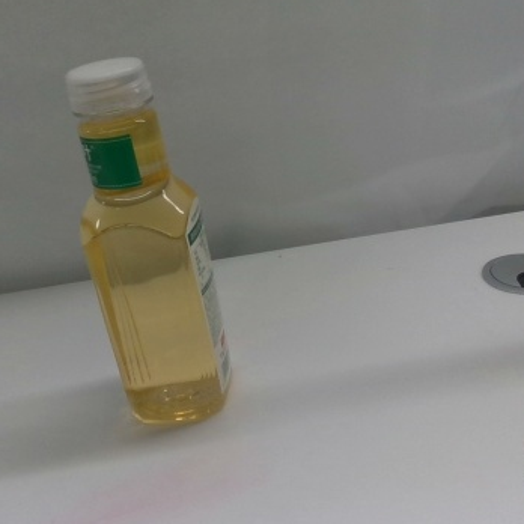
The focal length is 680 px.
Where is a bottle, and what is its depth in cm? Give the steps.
Pixel: (140, 223)
Edge pixels: (85, 254), (202, 229)
Span in pixels = sqrt((202 - 85)**2 + (254 - 229)**2) = 120 px
Physical span ~ 6.0 cm
Distance from the camera = focal length * physical span / span in pixels = 680 * 6.0 / 120 = 34.0 cm
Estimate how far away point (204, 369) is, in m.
0.38
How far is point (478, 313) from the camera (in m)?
0.45
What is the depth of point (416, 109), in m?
0.56
